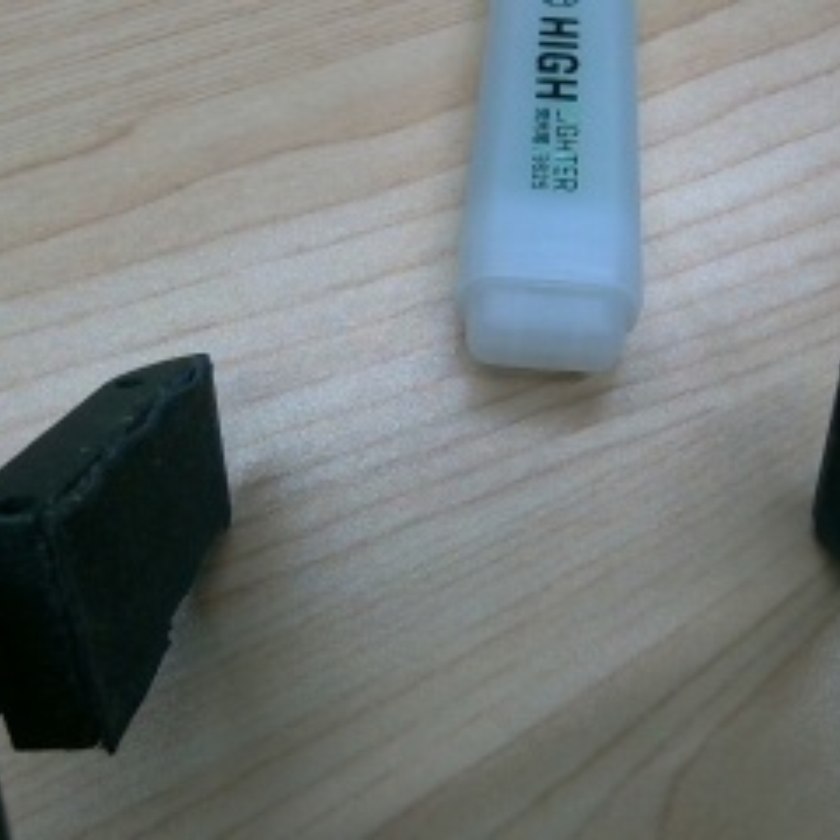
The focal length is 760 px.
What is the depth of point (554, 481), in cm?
10.5
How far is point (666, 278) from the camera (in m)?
0.119
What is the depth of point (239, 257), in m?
0.119
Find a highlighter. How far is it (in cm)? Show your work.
Position in the image: (551, 222)
Endpoints: (470, 185), (638, 185)
Size in pixels = 638 - 470 = 168 px
Physical size ≈ 2.4 cm
Depth = focal length · physical size / size in pixels = 760 · 2.4 / 168 = 10.9 cm
